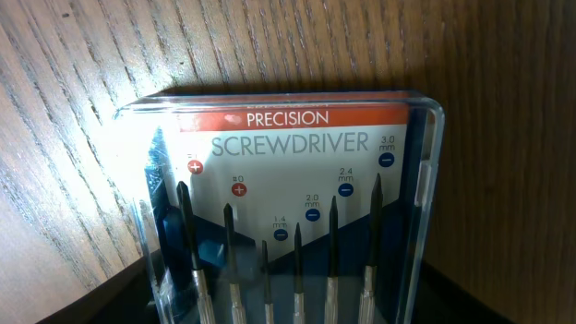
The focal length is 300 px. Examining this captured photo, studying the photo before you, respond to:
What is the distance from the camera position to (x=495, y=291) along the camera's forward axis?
10.2 cm

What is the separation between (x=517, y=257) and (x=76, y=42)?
5.59 inches

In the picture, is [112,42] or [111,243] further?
[111,243]

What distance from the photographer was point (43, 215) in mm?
91

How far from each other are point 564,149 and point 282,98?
8.0 centimetres

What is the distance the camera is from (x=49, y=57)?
7.3 cm

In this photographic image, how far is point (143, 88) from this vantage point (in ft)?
0.249

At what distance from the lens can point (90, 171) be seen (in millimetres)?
85

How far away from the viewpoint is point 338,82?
7.6cm

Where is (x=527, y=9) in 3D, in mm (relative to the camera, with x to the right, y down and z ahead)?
(56, -36, 69)

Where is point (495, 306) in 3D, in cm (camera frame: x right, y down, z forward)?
(7.3, 5.1, 10.5)

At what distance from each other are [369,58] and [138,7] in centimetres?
5.6

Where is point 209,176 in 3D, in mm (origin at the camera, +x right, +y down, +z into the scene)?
(-21, 4, 78)

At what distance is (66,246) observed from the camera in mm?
95

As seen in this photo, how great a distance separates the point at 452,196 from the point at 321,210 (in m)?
0.040

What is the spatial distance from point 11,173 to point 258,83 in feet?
0.249

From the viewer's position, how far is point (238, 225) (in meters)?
0.083

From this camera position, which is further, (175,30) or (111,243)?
(111,243)

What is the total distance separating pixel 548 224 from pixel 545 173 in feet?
0.062

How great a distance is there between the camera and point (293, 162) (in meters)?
0.078
